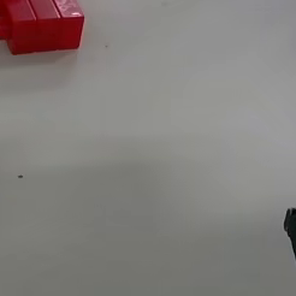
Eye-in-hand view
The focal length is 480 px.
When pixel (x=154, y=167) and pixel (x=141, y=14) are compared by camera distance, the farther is pixel (x=141, y=14).
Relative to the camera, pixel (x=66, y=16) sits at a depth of 18.8 centimeters.
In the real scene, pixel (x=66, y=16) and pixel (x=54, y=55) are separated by 1.8 centimeters, point to point.
